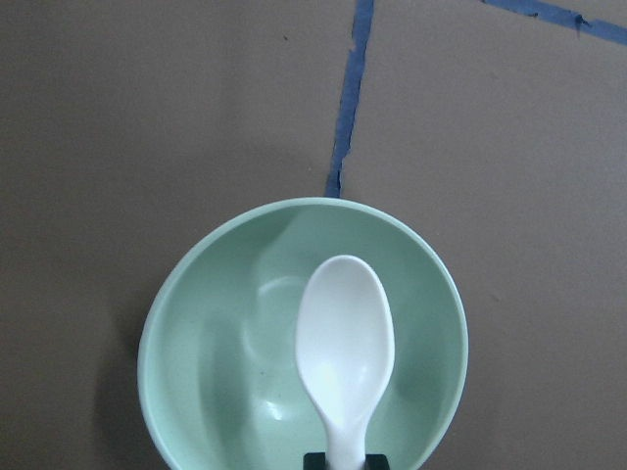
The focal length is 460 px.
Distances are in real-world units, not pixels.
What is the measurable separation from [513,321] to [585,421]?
88 millimetres

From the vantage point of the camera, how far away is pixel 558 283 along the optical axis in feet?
0.900

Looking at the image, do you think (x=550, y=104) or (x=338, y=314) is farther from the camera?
(x=550, y=104)

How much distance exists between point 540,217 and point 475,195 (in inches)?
1.77

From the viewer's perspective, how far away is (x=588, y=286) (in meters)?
0.279

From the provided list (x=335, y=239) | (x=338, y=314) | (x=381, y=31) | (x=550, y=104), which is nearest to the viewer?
(x=338, y=314)

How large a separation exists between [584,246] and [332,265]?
0.192 meters

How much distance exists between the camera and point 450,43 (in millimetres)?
244

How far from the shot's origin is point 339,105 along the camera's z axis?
9.22 inches

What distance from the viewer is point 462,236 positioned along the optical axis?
0.257 meters

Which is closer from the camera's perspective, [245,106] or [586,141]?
[245,106]

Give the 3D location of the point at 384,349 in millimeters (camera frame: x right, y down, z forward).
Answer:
(23, 37, 152)

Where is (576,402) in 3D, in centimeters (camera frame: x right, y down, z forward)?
(16.5, 10.4, 28.5)

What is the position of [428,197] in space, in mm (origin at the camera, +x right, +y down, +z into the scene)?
(63, -22, 250)

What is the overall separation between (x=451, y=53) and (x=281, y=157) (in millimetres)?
109

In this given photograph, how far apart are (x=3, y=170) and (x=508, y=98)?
0.258 meters

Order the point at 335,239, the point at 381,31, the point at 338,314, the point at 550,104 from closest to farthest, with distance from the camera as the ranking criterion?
the point at 338,314
the point at 335,239
the point at 381,31
the point at 550,104

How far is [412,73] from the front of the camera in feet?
0.792

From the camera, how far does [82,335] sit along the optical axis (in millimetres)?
216

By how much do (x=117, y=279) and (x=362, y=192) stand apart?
0.426 feet

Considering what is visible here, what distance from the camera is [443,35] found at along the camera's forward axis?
9.57 inches

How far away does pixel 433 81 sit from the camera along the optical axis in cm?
24.4

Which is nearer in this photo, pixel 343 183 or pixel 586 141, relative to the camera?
pixel 343 183
